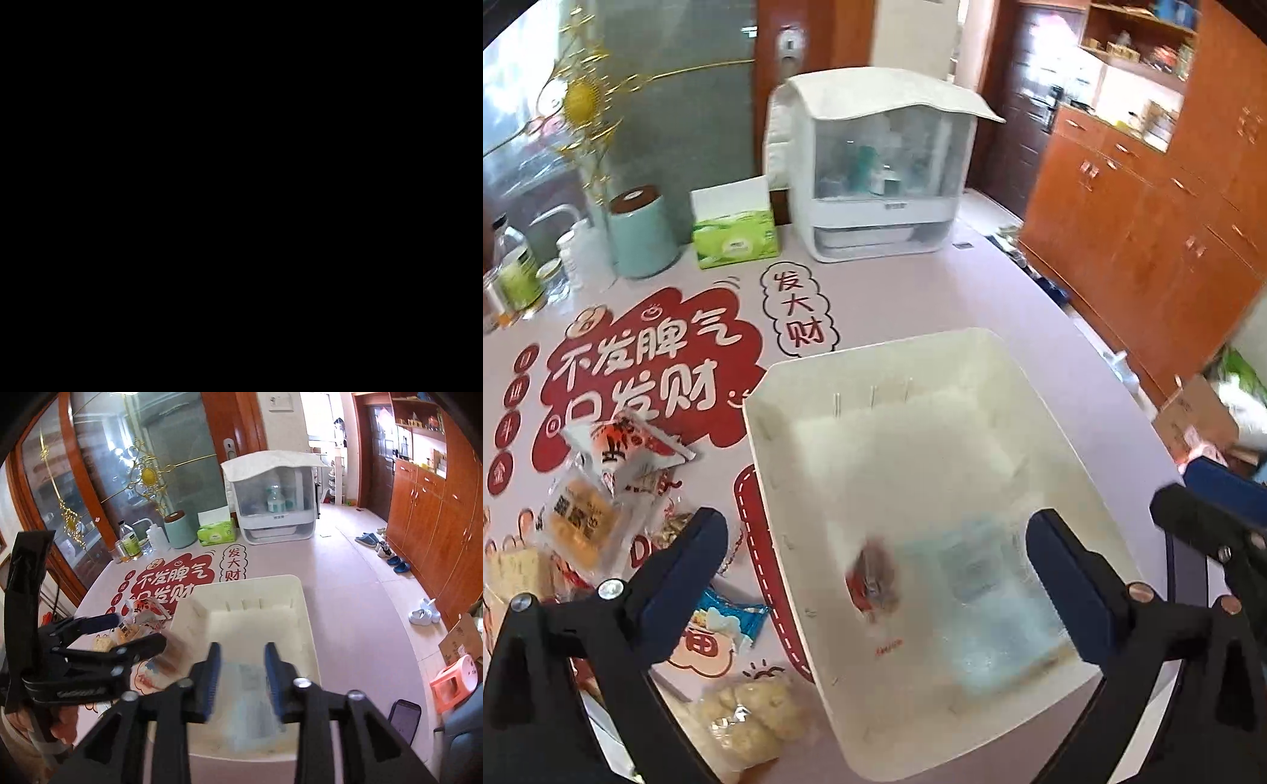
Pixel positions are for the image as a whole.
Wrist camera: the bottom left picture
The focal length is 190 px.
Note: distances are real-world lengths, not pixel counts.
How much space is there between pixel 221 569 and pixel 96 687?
49.8 cm

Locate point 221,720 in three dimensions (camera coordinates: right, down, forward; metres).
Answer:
(-0.035, 0.206, 0.265)

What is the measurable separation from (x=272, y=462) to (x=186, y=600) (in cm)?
42.6

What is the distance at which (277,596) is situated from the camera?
0.39 metres

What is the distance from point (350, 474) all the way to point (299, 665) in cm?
325.3

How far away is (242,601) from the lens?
0.40 m

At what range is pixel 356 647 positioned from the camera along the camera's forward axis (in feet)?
1.01

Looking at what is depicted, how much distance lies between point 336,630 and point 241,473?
0.46 meters

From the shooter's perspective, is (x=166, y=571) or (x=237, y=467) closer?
(x=237, y=467)

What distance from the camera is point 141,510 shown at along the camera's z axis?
672 millimetres

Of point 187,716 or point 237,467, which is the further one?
point 237,467

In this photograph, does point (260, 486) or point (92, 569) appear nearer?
point (260, 486)

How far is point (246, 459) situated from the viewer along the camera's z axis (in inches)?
16.19

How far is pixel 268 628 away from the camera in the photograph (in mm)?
377

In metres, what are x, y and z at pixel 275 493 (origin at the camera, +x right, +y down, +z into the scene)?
(0.100, -0.316, 0.481)

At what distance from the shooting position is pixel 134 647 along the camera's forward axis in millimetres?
115

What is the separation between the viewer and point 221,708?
27.8 centimetres
